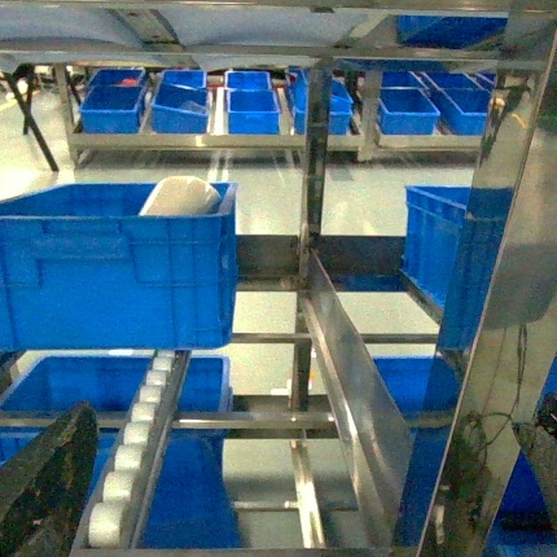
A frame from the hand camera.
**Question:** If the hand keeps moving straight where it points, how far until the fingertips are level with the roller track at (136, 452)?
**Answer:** Around 9.6 inches forward.

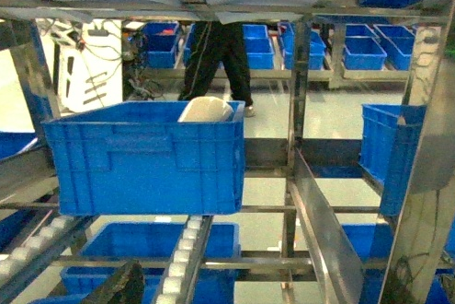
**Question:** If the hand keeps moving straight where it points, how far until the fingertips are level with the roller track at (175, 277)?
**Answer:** Around 11.0 inches forward.

